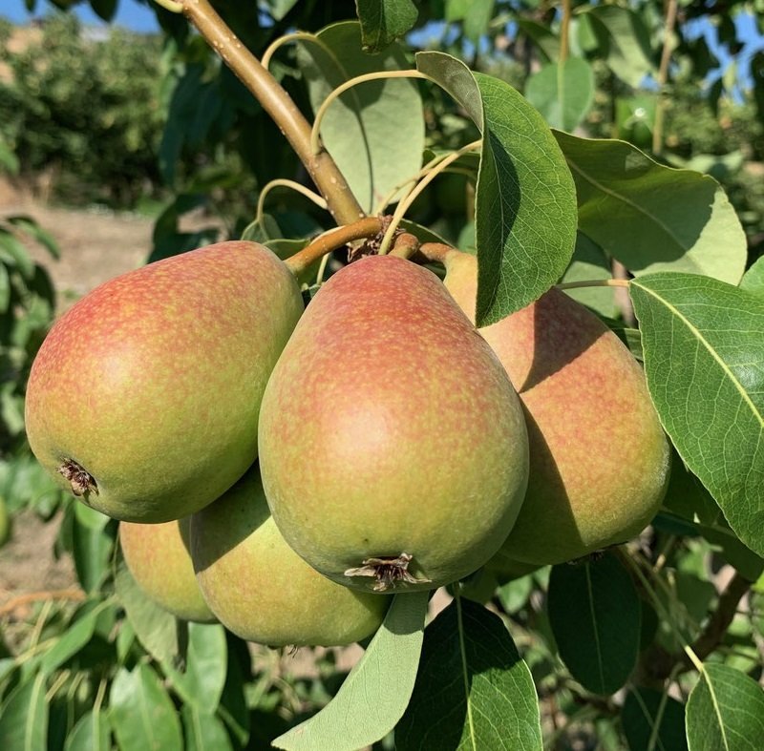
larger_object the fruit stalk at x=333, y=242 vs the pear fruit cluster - the pear fruit cluster
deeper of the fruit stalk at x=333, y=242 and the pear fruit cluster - the fruit stalk
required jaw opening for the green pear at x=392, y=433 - 6.2 centimeters
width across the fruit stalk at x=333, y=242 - 0.5 centimeters
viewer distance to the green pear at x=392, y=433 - 28.2 centimeters
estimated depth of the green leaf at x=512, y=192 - 30.3 centimeters
